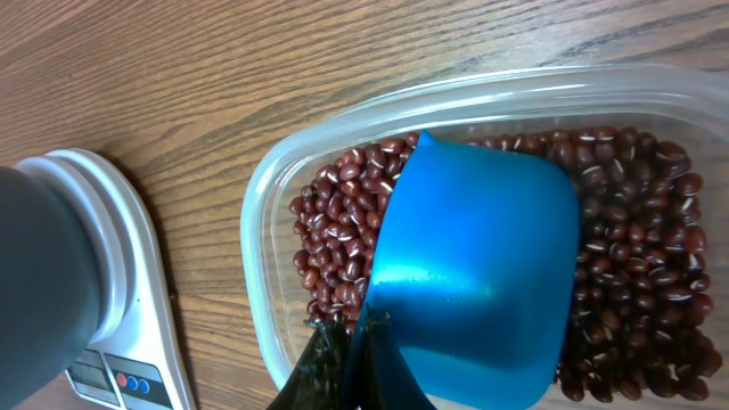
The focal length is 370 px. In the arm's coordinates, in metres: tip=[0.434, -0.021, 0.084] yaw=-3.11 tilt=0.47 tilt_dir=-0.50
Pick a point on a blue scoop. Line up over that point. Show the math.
Blue scoop: pixel (472, 280)
Spot straight below the gripper: (441, 240)
Gap right in the image ≈ 0.024 m
Gap up in the image ≈ 0.013 m, ignoring height (the point only appears below the landing spot because of the viewpoint)
Image right, in the arm's axes = (cos(yaw), sin(yaw)) = (cos(-3.11), sin(-3.11)) = (-1.000, -0.032)
Image up, in the arm's axes = (-sin(yaw), cos(yaw)) = (0.032, -1.000)
Move = gap right · image right + gap up · image up = 0.024 · (-1.000, -0.032) + 0.013 · (0.032, -1.000) = (-0.024, -0.014) m
New position = tip + move = (0.434, -0.021) + (-0.024, -0.014) = (0.410, -0.035) m
Length of the move = √((-0.024)² + (-0.014)²) = 0.028 m
Lined up to begin with (within 0.02 m)? 0.028 ≥ 0.02, so no
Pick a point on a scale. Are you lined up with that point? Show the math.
Scale: pixel (125, 375)
Spot straight below the gripper: (441, 240)
Gap right in the image ≈ -0.241 m
Gap up in the image ≈ -0.139 m
Image right, in the arm's axes = (cos(yaw), sin(yaw)) = (cos(-3.11), sin(-3.11)) = (-1.000, -0.032)
Image up, in the arm's axes = (-sin(yaw), cos(yaw)) = (0.032, -1.000)
Move = gap right · image right + gap up · image up = -0.241 · (-1.000, -0.032) + (-0.139) · (0.032, -1.000) = (0.237, 0.147) m
New position = tip + move = (0.434, -0.021) + (0.237, 0.147) = (0.671, 0.126) m
Length of the move = √(0.237² + 0.147²) = 0.279 m
Lined up (within 0.02 m)? 0.279 ≥ 0.02, so no
